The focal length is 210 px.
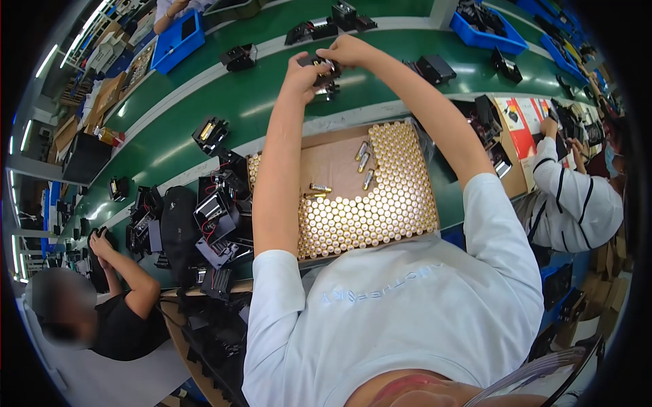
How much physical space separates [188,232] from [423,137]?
23.67 inches

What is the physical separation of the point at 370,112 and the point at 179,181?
0.578 m

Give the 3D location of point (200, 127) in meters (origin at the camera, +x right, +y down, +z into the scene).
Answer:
(-0.345, -0.229, 0.482)

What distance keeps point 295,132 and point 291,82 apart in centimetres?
10.1

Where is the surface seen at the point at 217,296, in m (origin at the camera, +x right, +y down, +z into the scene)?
(-0.244, 0.205, 0.410)

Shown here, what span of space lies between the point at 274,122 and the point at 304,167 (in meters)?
0.148

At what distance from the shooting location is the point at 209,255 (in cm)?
42.3

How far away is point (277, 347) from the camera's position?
0.666ft

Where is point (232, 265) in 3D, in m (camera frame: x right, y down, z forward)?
(-0.213, 0.137, 0.450)

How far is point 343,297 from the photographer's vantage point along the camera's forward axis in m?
0.254

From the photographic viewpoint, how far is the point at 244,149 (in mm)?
499

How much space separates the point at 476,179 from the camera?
0.241m

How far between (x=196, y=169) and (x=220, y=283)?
0.334 metres

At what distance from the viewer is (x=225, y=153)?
42.4 cm

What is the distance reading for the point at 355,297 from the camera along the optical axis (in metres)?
0.261

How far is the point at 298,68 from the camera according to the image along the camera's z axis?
0.343 m

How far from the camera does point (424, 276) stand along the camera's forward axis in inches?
9.30

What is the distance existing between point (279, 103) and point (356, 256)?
12.21 inches
